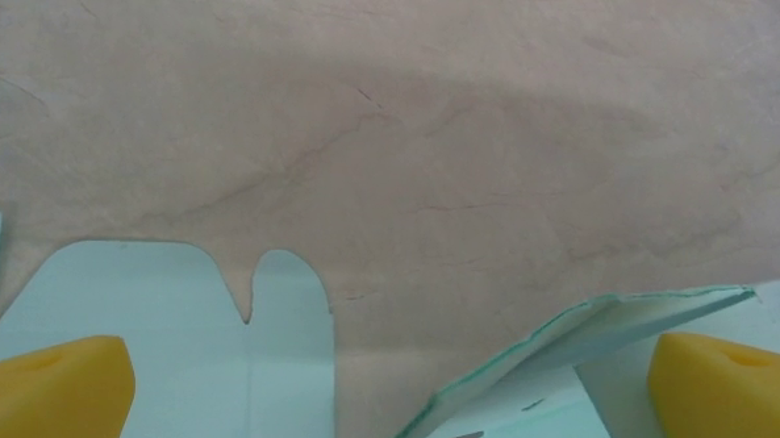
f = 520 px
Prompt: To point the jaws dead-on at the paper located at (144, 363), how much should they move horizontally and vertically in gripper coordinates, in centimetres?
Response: 10.5 cm to the left and 10.1 cm down.

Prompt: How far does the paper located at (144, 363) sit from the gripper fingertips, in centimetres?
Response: Roughly 17.3 cm.

